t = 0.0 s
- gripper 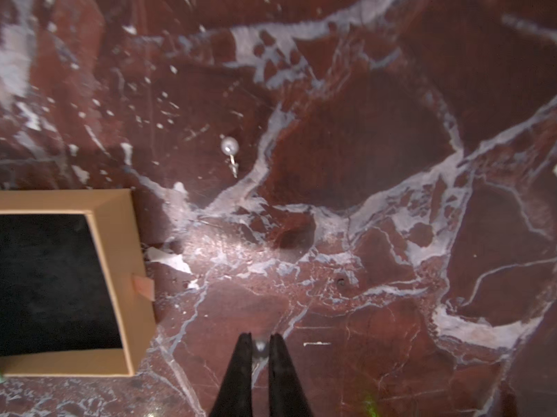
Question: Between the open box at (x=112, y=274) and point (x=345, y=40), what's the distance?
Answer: 0.140 m.

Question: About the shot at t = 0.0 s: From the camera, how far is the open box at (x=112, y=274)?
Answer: 0.101 m.

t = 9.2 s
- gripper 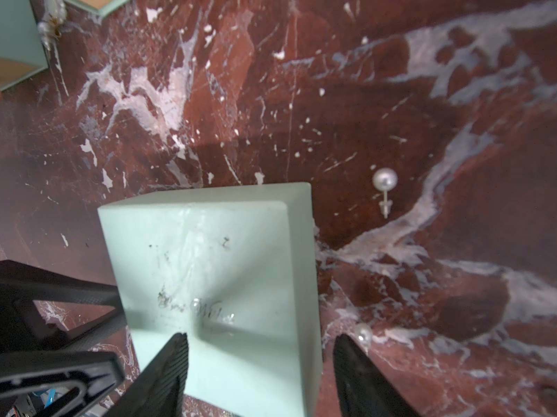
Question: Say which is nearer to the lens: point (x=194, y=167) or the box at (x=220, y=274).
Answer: The box at (x=220, y=274).

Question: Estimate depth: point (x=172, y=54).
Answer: 0.109 m.

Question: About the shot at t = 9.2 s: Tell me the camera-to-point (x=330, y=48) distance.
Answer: 0.089 m.

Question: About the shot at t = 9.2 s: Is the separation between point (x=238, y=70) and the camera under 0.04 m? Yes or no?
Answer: No.

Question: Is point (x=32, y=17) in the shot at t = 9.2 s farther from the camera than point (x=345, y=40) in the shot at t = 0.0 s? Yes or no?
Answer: Yes.

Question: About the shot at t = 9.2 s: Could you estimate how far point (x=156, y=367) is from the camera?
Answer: 0.071 m.

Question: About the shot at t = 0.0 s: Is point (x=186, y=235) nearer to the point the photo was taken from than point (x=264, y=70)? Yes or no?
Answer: No.

